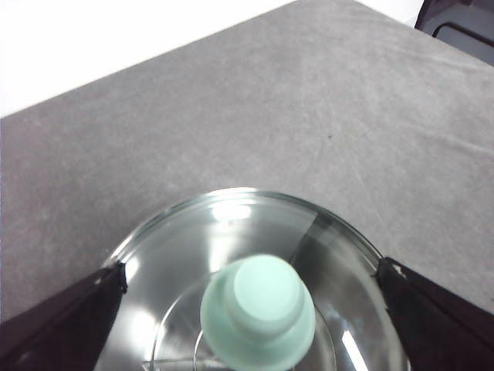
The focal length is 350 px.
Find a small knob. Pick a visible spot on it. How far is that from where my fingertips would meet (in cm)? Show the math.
Where the fingertips would meet: pixel (255, 270), depth ≈ 12.3 cm
Small knob: pixel (258, 314), depth ≈ 12.8 cm
Forward = object depth − fingertip depth = 12.8 − 12.3 = 0.5 cm
Right of the fingertips ≈ 0.1 cm
Down from the fingertips ≈ 1.7 cm
Total distance = √(forward² + right² + down²) = √(0.5² + 0.1² + 1.7²) = 1.8 cm
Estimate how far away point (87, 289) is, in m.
0.100
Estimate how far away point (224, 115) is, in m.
0.474
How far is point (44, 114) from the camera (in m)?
0.442
